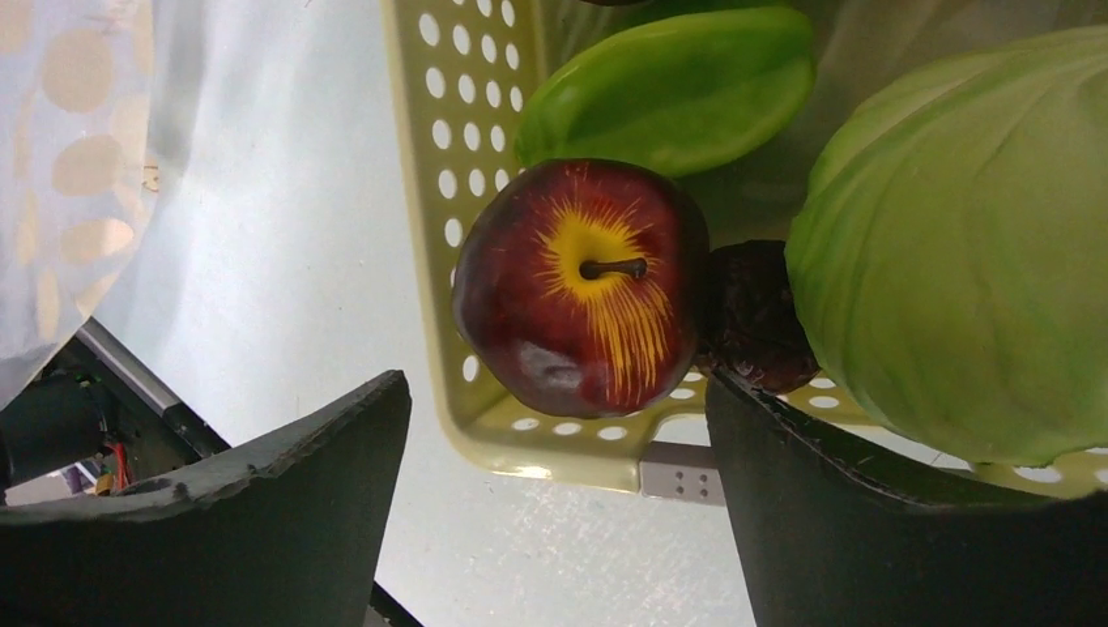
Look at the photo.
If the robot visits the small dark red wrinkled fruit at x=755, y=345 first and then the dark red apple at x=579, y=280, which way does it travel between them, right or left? left
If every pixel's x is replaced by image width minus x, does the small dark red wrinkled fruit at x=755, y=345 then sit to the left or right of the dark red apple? left
